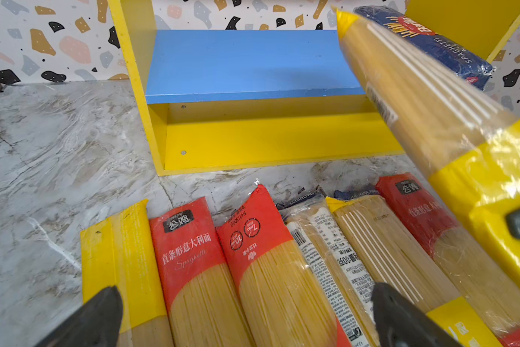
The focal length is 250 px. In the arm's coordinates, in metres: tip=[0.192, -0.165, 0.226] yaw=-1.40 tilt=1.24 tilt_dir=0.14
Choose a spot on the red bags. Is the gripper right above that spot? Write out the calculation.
Red bags: pixel (205, 272)
Going straight down, the gripper lands: below the image
Offset right in the image: about -0.030 m
Offset up in the image: about 0.087 m
Image right, in the arm's axes = (cos(yaw), sin(yaw)) = (cos(-1.40), sin(-1.40)) = (0.170, -0.985)
Image up, in the arm's axes = (-sin(yaw), cos(yaw)) = (0.985, 0.170)
Move = offset right * image right + offset up * image up = -0.030 * (0.170, -0.985) + 0.087 * (0.985, 0.170) = (0.081, 0.044) m
New position = tip + move = (0.192, -0.165) + (0.081, 0.044) = (0.273, -0.121) m
Length of the move = sqrt(0.081^2 + 0.044^2) = 0.092 m
Lined up (within 0.02 m)? 0.092 >= 0.02, so no
